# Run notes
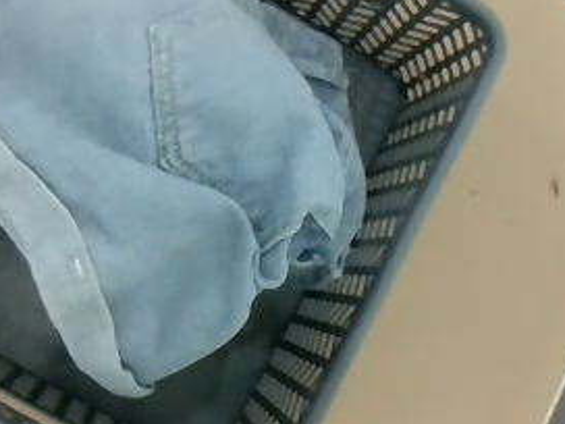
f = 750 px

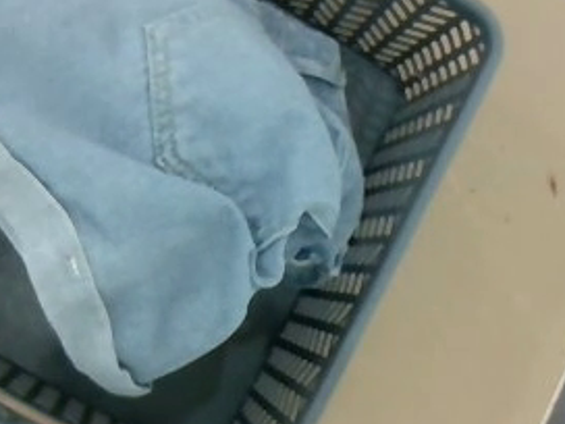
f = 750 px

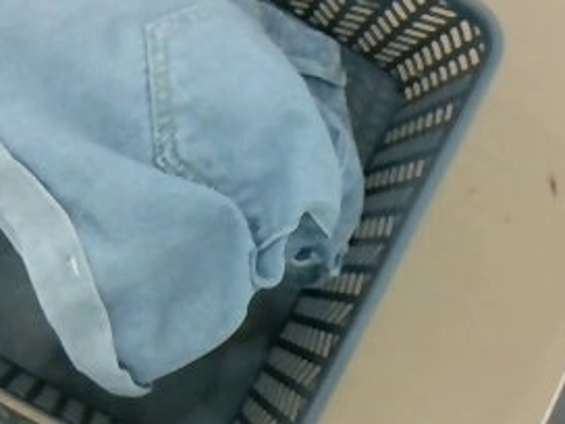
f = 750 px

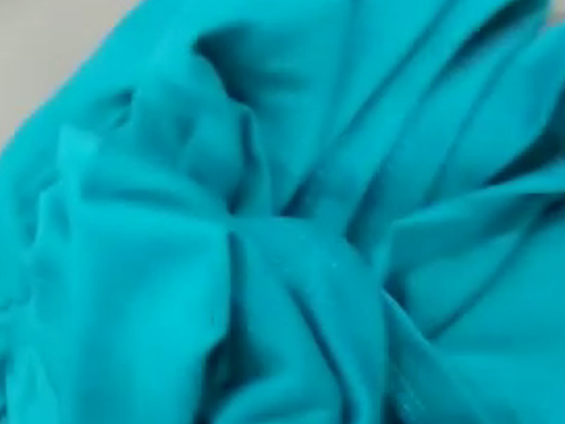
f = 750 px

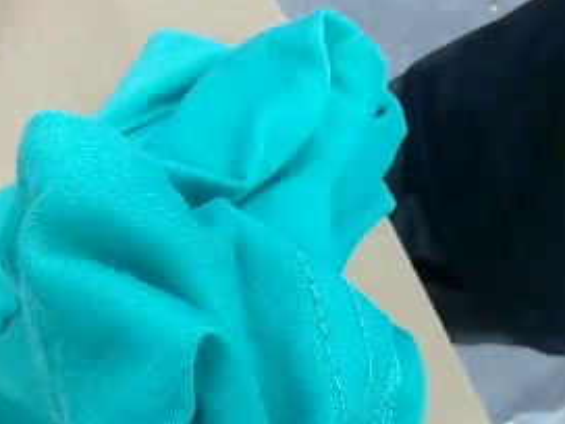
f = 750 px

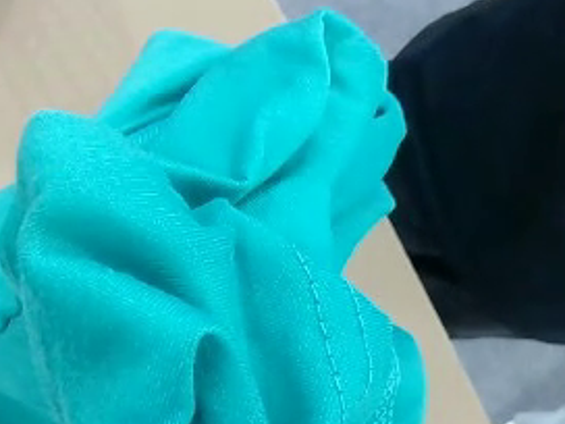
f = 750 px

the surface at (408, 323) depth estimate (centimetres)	55.3
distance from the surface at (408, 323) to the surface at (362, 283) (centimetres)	4.7
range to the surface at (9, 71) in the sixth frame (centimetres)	48.5
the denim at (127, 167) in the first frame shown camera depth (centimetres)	30.2
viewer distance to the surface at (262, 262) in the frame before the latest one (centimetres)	10.8
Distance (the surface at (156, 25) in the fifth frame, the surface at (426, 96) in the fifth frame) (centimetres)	24.8
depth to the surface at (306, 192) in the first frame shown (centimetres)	31.4
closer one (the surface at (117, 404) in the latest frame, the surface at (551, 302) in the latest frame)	surface at (117, 404) in the latest frame
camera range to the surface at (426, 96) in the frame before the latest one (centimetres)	64.5
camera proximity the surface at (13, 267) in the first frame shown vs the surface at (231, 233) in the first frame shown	surface at (231, 233) in the first frame shown
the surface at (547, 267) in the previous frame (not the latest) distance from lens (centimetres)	53.8
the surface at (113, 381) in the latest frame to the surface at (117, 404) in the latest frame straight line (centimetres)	0.3
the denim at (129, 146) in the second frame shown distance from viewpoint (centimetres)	31.8
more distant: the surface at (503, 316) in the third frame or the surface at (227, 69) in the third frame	surface at (503, 316) in the third frame
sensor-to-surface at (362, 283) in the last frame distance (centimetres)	54.8
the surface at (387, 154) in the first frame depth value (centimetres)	45.8
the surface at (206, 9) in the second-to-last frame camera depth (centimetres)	54.2
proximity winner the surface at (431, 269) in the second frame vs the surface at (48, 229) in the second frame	surface at (48, 229) in the second frame
